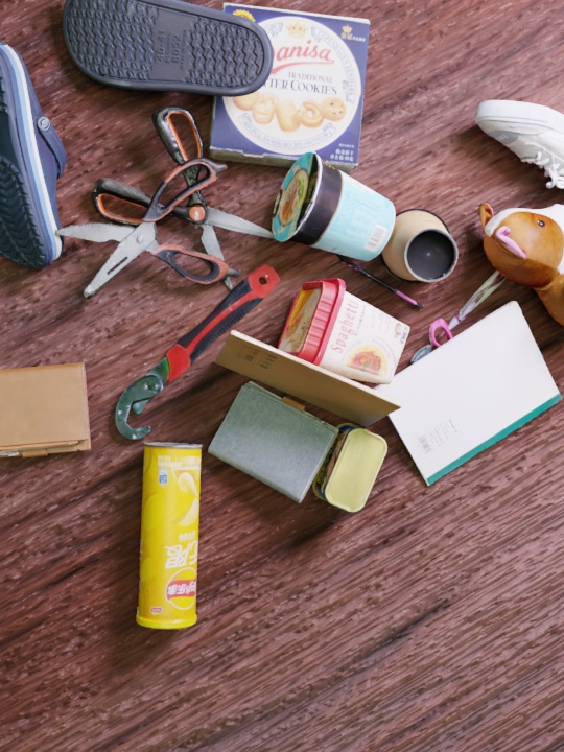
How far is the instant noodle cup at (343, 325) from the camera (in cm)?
114.8
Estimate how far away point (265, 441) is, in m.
1.15
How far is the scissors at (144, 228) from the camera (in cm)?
111.9
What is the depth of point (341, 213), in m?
1.09
